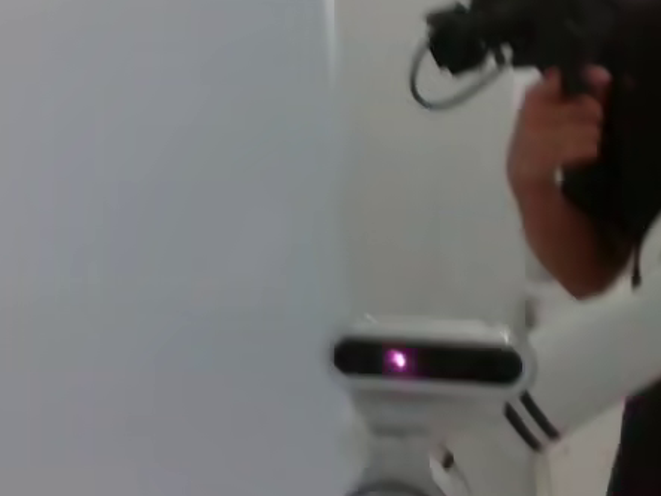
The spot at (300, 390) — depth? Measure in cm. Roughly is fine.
77 cm

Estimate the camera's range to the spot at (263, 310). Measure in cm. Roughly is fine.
77 cm

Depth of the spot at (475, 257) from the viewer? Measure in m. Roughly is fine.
1.51 m

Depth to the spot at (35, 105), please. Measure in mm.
791 mm

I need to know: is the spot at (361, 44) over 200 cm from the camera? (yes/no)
No

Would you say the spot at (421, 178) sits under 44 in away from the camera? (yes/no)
No

